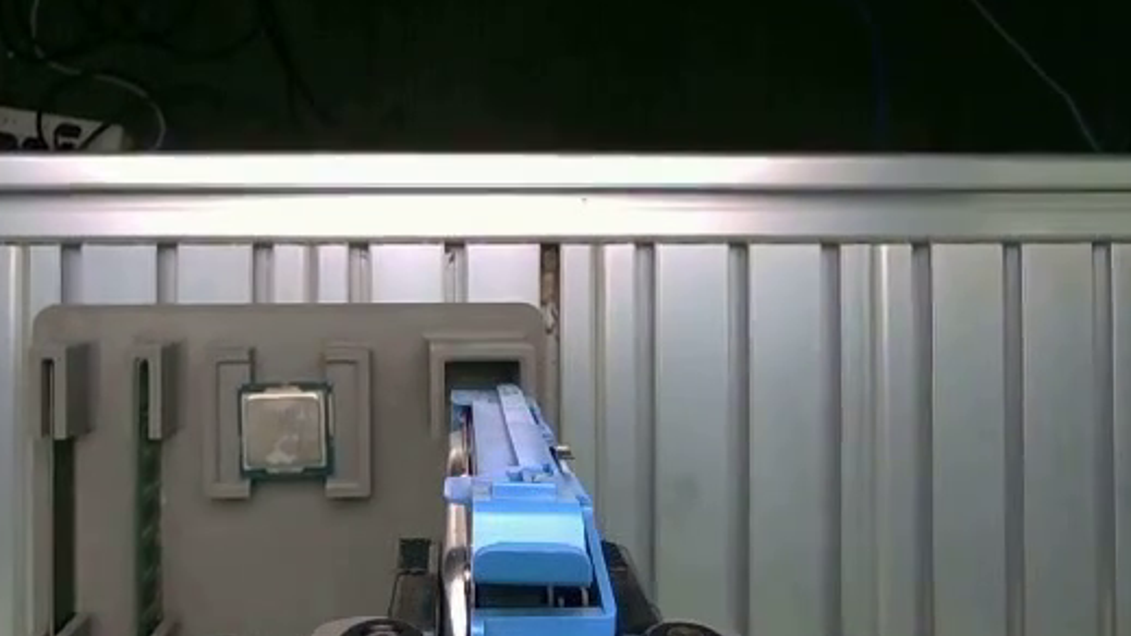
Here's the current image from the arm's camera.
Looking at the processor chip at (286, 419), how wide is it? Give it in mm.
35 millimeters

